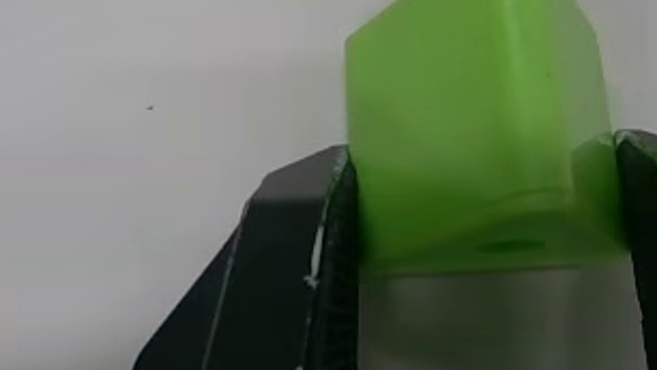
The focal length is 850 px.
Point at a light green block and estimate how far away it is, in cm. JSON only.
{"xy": [477, 100], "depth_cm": 8.0}
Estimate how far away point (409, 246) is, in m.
0.08
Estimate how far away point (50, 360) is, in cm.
9.4
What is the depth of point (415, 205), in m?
0.08
